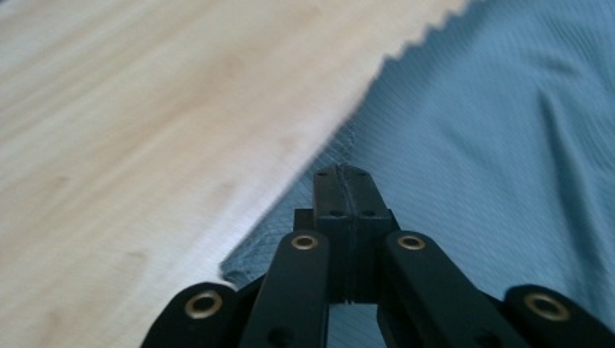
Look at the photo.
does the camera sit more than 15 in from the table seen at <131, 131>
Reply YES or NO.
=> NO
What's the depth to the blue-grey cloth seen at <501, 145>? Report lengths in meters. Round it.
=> Close to 0.12 m.
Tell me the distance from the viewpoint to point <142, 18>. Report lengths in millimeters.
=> The camera is 198 mm from point <142, 18>.
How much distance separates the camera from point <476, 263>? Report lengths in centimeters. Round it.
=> It's roughly 10 cm from the lens.
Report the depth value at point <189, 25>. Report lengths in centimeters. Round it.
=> 19 cm.
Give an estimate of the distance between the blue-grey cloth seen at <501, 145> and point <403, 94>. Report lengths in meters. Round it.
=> It's about 0.04 m.
